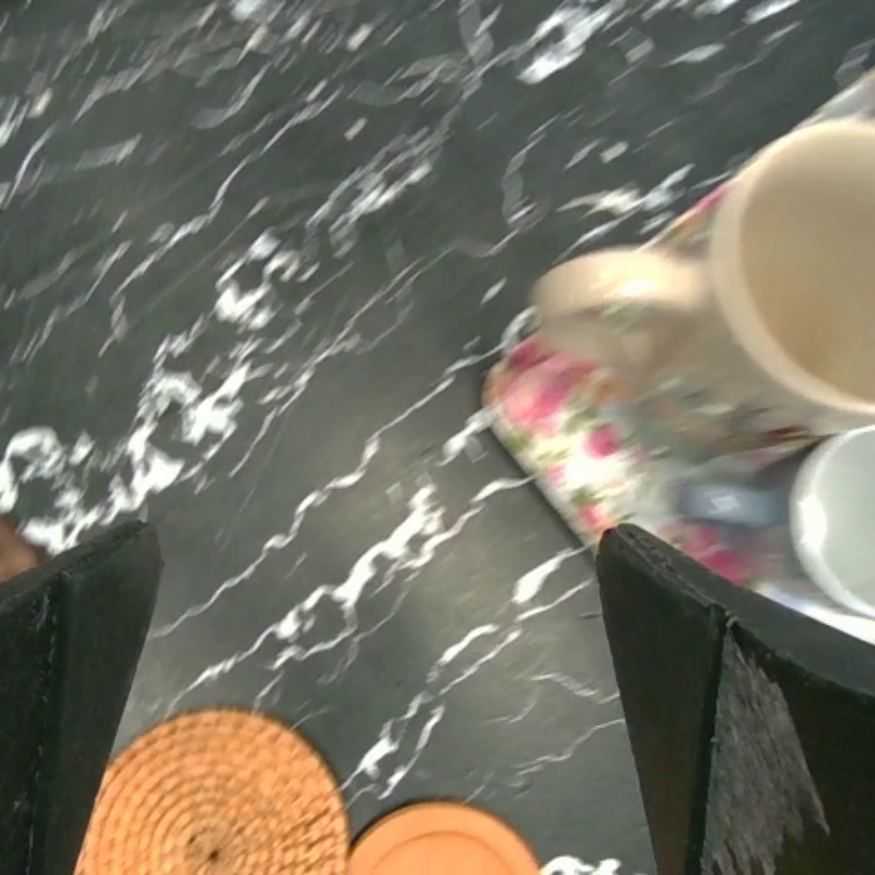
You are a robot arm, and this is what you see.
Operator: Where is the floral tray at (547, 411) relative to the cups at (852, 274) in the image, left or right?
Robot: left
Operator: Using the floral tray at (547, 411) as the anchor, which vertical direction in the image is the cups at (852, 274)? Answer up or down.
Robot: up
Operator: If the gripper travels 0.053 metres the way it's pointing, do its fingertips pass the point level with the cups at (852, 274)? Yes or no?
Robot: no
